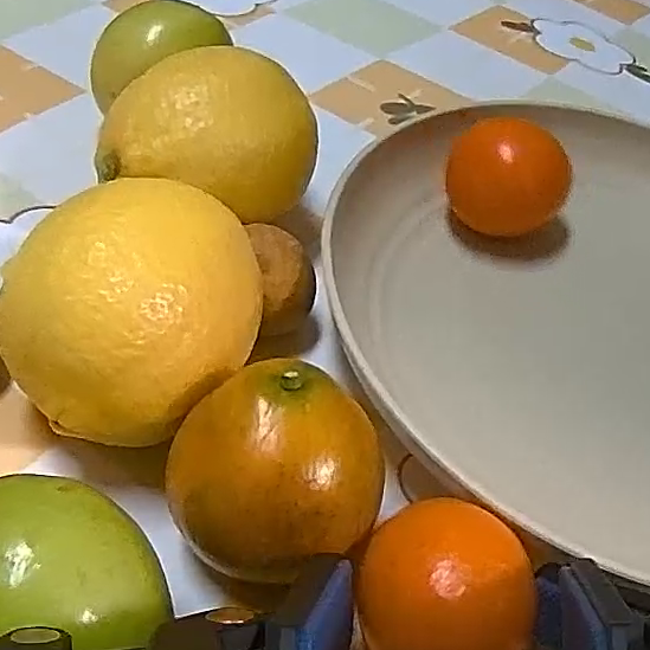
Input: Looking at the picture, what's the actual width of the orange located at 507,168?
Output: I'd put it at 3.9 cm.
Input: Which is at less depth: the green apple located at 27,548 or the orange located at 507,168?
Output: The green apple is nearer the lens.
